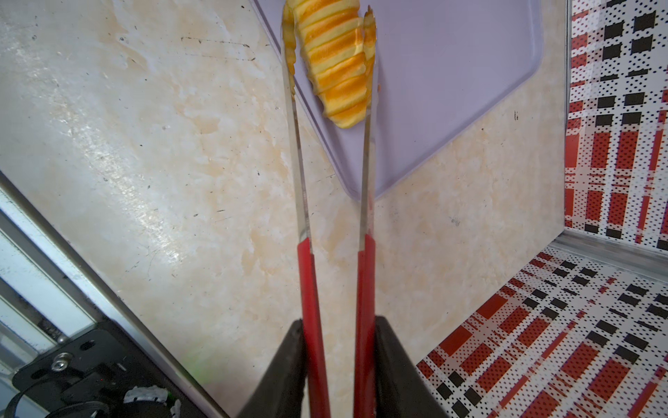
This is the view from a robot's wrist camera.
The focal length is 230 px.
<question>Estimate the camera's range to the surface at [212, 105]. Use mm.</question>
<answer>211 mm.</answer>
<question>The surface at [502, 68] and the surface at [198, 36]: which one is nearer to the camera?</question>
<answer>The surface at [198, 36].</answer>
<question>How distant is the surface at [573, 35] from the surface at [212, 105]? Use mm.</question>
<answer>621 mm.</answer>
